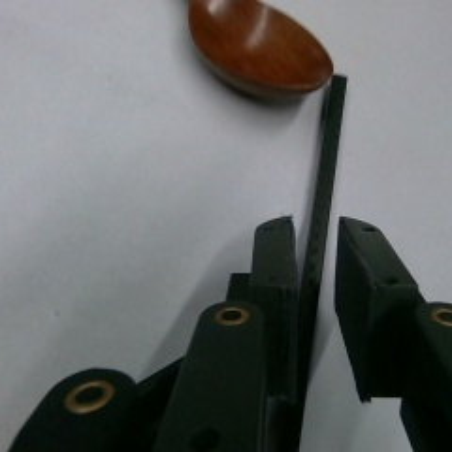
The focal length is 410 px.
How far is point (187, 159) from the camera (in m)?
0.136
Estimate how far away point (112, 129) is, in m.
0.137
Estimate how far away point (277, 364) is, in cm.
7.5
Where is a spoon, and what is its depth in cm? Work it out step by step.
Pixel: (262, 53)
Edge pixels: (198, 48), (324, 48)
Apparent size = 324 - 198 = 126 px
Physical size: about 4.6 cm
Distance = focal length * physical size / apparent size = 410 * 4.6 / 126 = 15.0 cm
